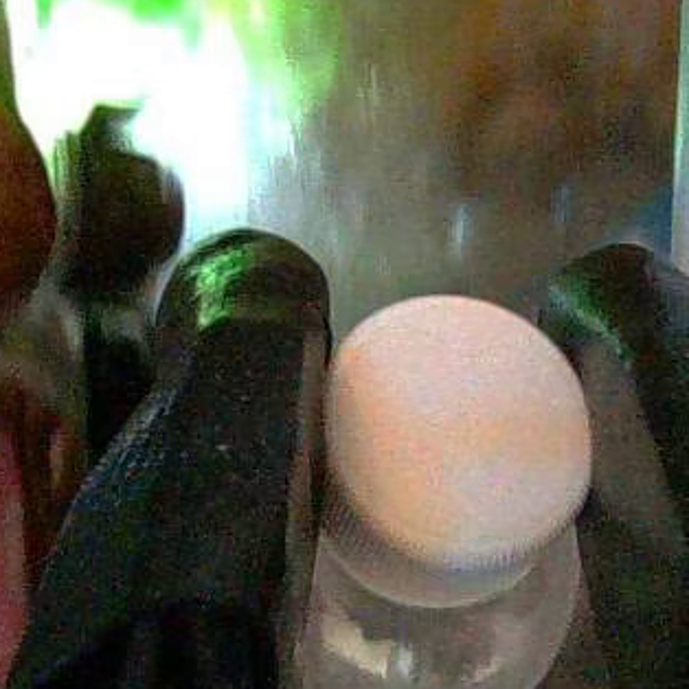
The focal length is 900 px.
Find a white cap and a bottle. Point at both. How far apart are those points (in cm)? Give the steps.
White cap: pixel (457, 437), depth ~ 7.8 cm
Bottle: pixel (444, 595), depth ~ 8.1 cm
Gap across the image ~ 1.5 cm
Depth gap = 8.1 - 7.8 = 0.3 cm
Total distance = sqrt(gap across the image**2 + depth gap**2) = sqrt(1.5**2 + 0.3**2) = 1.5 cm
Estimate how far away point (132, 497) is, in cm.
6.2
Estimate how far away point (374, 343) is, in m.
0.08
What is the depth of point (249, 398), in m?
0.07
